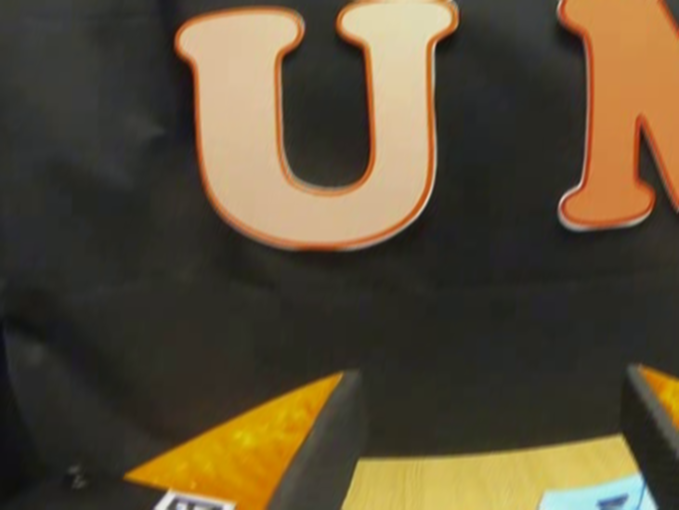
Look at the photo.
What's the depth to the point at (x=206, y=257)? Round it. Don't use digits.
sixty-six centimetres
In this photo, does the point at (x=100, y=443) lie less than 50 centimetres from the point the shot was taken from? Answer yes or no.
no
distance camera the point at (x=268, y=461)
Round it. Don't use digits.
eleven centimetres
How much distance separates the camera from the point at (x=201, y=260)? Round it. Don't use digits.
sixty-seven centimetres
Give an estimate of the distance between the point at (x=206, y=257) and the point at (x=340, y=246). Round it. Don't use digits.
eighteen centimetres
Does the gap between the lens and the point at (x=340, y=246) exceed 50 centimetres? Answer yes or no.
yes
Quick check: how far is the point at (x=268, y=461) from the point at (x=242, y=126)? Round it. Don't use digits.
fifty-five centimetres
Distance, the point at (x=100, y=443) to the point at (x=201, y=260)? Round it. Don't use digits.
thirty-nine centimetres
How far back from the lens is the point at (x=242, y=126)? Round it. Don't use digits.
sixty-one centimetres
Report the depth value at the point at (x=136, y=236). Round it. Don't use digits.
sixty-seven centimetres
